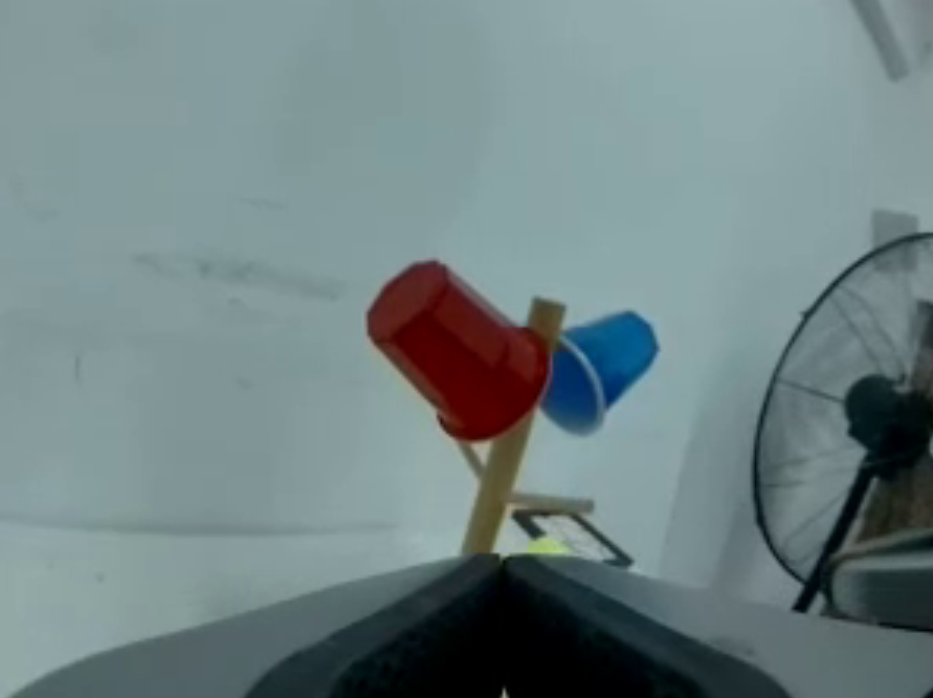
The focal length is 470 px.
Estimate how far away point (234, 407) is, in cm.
44.7
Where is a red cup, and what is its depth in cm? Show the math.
Location: (472, 363)
Edge pixels: (402, 275), (520, 418)
Apparent size = √((520 − 402)² + (418 − 275)²) = 185 px
True size ≈ 9.0 cm
Distance from the camera = focal length × true size / apparent size = 470 × 9.0 / 185 = 22.9 cm
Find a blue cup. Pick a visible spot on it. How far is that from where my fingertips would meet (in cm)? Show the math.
Where the fingertips would meet: at (518, 546), depth ≈ 11.0 cm
Blue cup: at (598, 356), depth ≈ 28.8 cm
Ahead = object depth − fingertip depth = 28.8 − 11.0 = 17.8 cm
Right of the fingertips ≈ 6.1 cm
Down from the fingertips ≈ -3.6 cm
Total distance = √(ahead² + right² + down²) = √(17.8² + 6.1² + (-3.6)²) = 19.2 cm
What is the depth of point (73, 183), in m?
0.328
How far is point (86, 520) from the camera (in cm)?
38.0
